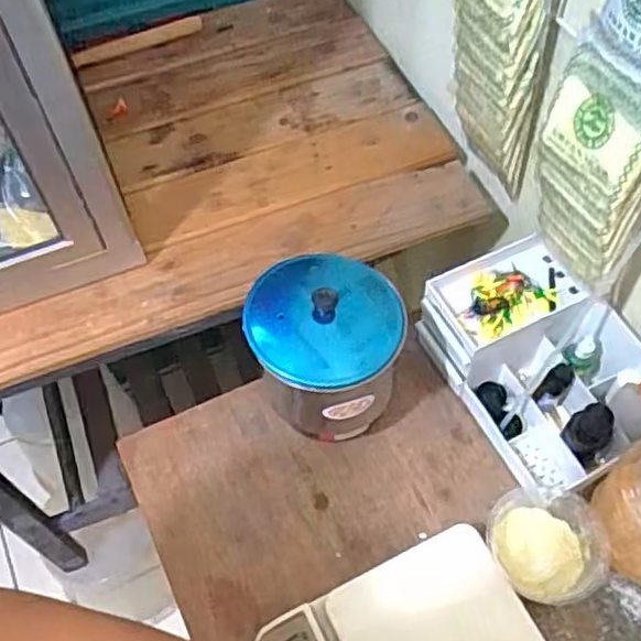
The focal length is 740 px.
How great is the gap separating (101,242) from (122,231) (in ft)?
0.079

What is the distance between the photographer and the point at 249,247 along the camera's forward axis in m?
0.763

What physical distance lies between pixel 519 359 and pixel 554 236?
0.456 feet

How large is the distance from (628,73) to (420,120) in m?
0.371

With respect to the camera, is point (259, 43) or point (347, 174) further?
point (259, 43)

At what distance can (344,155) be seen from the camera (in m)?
0.826

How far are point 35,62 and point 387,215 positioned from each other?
0.364 metres

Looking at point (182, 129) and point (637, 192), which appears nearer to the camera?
point (637, 192)

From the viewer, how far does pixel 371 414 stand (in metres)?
0.680

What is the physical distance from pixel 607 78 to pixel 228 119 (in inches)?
18.35

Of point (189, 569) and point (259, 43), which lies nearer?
point (189, 569)

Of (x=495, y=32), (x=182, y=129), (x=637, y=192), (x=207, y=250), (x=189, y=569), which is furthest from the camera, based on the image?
(x=182, y=129)

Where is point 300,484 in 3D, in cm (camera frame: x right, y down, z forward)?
(-2.0, 16.0, 71.3)

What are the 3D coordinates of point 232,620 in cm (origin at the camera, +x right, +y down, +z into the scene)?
(-7.7, 26.6, 64.4)

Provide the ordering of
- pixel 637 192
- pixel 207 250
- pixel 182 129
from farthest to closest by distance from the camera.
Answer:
pixel 182 129
pixel 207 250
pixel 637 192

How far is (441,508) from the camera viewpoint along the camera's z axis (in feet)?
2.281

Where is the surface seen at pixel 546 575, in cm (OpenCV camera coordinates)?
(19.9, 22.5, 64.0)

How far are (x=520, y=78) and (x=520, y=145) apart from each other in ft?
0.284

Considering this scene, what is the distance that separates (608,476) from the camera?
66.2 centimetres

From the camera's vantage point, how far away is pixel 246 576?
0.673 metres

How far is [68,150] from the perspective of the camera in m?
0.663

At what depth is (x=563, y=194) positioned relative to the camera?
60.7cm

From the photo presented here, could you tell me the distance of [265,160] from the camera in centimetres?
82.4
